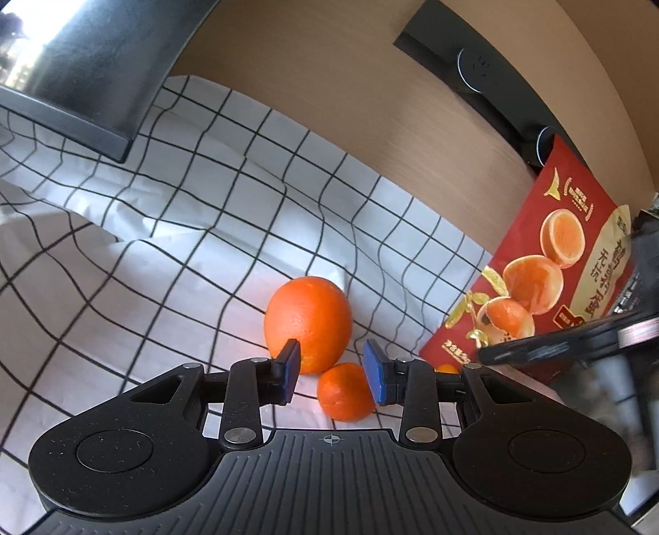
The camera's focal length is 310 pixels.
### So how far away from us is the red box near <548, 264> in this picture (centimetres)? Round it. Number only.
31

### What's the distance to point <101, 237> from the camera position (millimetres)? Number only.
189

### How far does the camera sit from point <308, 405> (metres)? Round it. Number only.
0.21

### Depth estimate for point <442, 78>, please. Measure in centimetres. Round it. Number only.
29

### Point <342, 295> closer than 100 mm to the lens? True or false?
False

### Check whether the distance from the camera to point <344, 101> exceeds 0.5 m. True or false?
False

